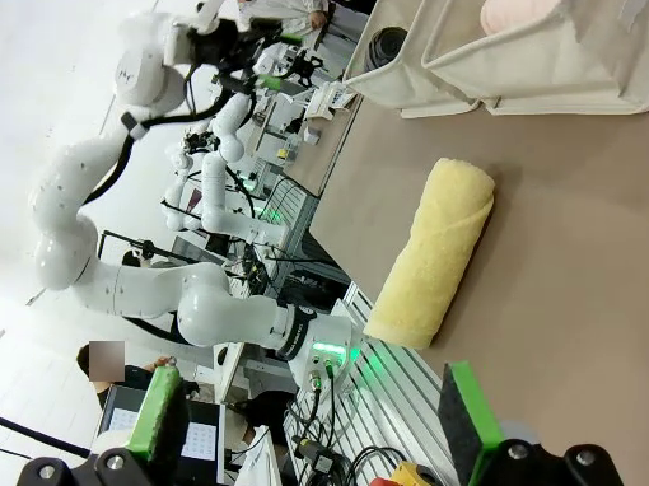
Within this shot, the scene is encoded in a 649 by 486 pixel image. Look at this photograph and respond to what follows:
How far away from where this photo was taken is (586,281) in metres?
0.345

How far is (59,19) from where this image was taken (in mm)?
3756

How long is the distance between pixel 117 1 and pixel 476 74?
473.2cm

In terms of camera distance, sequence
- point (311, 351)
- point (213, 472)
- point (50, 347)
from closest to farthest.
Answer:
point (311, 351) < point (213, 472) < point (50, 347)

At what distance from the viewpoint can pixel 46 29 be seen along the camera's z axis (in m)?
3.731

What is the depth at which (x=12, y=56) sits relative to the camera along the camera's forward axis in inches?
143.93

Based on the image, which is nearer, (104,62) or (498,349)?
(498,349)

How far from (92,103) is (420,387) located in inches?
173.69

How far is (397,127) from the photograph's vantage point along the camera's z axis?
876 millimetres

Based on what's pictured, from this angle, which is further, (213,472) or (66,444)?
(213,472)

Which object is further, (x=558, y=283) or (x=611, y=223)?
(x=558, y=283)

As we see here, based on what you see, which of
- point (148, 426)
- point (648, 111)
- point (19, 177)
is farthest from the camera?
point (19, 177)

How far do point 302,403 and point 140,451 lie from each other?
1.109 metres

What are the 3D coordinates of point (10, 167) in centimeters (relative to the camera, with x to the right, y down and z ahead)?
(-314.0, -78.3, 384.3)

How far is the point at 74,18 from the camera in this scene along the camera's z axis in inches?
149.99

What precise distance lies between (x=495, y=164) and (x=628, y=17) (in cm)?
25.8

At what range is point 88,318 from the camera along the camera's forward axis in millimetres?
4052

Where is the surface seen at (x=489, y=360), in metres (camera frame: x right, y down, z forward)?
(0.162, 0.115, 0.424)

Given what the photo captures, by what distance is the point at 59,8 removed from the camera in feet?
12.243

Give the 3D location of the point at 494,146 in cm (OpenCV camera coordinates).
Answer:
(21.2, -12.1, 54.4)

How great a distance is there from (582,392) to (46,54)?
501.3 centimetres

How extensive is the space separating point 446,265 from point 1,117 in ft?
15.935

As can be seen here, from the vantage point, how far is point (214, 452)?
3.874 ft
